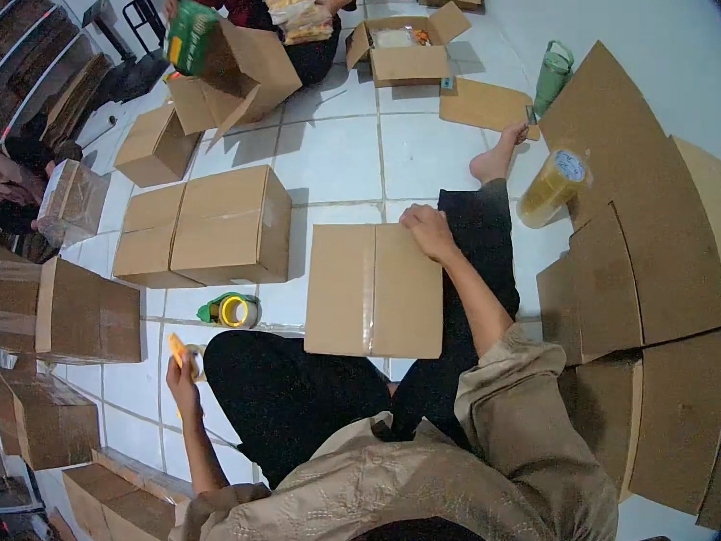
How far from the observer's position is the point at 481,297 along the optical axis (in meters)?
0.388

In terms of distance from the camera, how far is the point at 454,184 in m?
0.719

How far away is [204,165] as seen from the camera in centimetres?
81.3

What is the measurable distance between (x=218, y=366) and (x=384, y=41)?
1038 millimetres

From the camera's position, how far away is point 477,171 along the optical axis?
0.690m

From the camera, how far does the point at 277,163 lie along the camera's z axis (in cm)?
79.5

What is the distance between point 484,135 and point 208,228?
77.5 centimetres

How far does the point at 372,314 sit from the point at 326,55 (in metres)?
0.933

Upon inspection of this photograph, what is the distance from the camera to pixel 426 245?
1.421 feet

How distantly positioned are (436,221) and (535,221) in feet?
1.197

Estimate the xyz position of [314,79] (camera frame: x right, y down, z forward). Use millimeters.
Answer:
(-153, -674, 878)

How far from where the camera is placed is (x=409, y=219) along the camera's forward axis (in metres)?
0.461

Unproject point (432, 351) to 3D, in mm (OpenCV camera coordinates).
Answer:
(117, 130, 455)

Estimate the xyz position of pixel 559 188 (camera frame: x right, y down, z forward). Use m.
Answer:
(0.413, -0.169, 0.493)

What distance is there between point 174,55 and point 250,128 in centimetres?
36.1

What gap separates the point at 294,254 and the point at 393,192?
29.4 cm

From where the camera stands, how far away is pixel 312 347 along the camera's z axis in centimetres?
47.7

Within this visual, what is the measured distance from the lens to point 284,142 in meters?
0.816
